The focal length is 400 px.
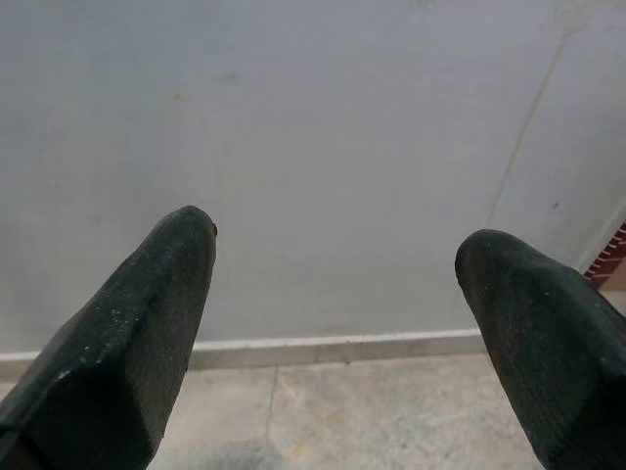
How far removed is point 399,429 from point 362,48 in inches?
30.77

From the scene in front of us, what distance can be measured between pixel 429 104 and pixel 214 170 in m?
0.353

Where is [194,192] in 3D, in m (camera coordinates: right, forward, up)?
(-0.199, 0.653, 0.069)

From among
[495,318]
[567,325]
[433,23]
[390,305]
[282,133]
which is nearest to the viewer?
[567,325]

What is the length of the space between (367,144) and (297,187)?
5.34 inches

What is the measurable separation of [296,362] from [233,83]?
0.681 meters

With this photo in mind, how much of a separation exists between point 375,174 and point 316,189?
103 millimetres

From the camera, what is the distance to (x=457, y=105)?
2.009 ft

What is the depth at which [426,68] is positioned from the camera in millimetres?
568

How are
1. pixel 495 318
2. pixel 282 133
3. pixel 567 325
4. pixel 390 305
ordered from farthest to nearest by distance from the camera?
1. pixel 390 305
2. pixel 282 133
3. pixel 495 318
4. pixel 567 325

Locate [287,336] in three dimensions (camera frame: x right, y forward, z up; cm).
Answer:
(-6.4, 93.1, -24.0)

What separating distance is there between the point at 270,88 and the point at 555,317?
55.1 centimetres

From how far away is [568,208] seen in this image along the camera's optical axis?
2.595 feet

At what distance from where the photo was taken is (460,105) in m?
0.613

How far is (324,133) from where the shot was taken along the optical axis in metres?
0.616

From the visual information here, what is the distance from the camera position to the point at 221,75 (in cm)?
54.0

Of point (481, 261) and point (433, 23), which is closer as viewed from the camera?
point (481, 261)

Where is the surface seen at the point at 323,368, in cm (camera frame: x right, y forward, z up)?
(2.2, 97.8, -33.2)

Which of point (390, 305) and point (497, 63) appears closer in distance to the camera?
point (497, 63)

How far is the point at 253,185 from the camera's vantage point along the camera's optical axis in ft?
2.164

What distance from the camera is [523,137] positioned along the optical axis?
2.182 ft

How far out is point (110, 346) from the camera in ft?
0.183

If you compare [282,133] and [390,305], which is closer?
[282,133]
